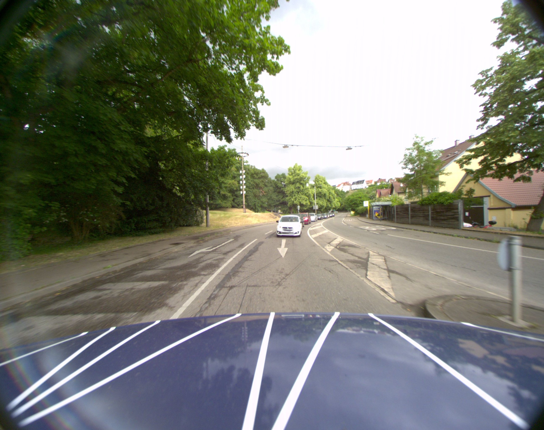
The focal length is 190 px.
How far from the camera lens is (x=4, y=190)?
6.07 m

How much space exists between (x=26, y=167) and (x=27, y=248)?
10.5ft

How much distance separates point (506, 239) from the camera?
30.7 ft

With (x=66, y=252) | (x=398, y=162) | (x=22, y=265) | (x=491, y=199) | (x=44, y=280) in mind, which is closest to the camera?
(x=44, y=280)

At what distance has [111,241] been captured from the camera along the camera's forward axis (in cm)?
1190

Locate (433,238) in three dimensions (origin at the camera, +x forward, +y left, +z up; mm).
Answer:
(11417, -9610, -1259)

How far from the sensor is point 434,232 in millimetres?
12732

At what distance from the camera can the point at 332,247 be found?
9326mm

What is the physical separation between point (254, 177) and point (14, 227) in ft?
224

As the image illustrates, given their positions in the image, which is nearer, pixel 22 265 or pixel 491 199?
pixel 22 265

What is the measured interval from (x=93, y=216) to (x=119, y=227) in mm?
3695

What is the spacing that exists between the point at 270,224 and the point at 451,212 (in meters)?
19.5

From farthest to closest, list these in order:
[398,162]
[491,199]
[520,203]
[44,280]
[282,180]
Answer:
[282,180] → [491,199] → [520,203] → [398,162] → [44,280]

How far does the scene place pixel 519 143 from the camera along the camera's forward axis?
9.95 meters

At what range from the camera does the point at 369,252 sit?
8.02m

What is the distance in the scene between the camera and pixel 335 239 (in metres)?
12.1

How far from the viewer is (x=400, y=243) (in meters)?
10.2

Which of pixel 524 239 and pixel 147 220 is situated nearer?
pixel 524 239

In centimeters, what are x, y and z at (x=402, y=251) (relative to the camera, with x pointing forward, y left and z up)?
(830, -560, -147)

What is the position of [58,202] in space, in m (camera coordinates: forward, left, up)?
(10.48, 11.77, 0.80)

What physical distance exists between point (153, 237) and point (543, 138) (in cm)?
2224

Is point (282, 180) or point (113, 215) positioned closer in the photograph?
point (113, 215)

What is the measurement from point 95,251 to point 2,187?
142 inches
